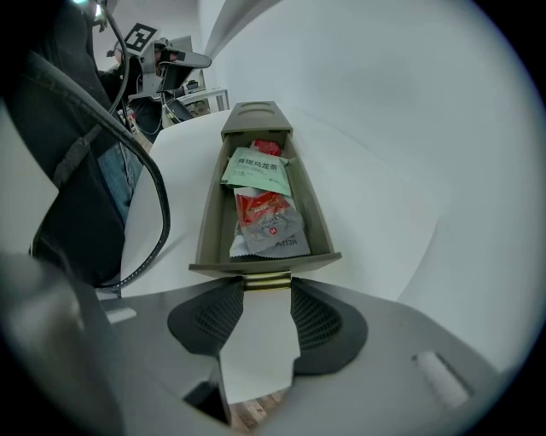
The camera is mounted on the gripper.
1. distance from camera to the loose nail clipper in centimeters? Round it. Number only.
not in this picture
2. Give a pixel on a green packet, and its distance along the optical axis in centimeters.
(256, 171), 17 cm
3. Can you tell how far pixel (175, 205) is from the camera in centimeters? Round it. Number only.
19
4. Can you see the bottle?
no
